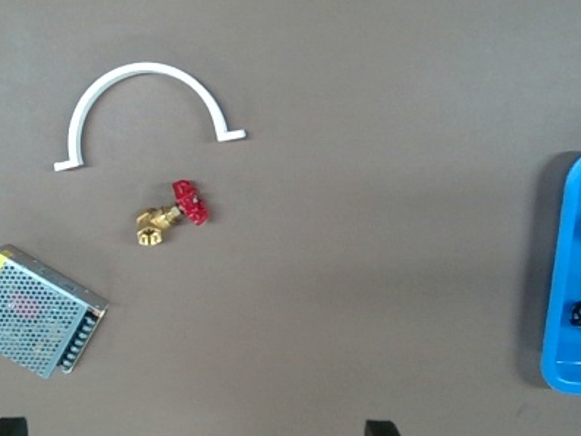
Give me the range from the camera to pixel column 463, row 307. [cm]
65.0cm
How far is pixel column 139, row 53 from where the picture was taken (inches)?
22.8in
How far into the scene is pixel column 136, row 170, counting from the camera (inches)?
23.5in
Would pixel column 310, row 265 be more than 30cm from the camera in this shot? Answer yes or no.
Yes
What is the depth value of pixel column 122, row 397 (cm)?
63.0cm
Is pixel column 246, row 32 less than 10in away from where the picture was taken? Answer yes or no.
No
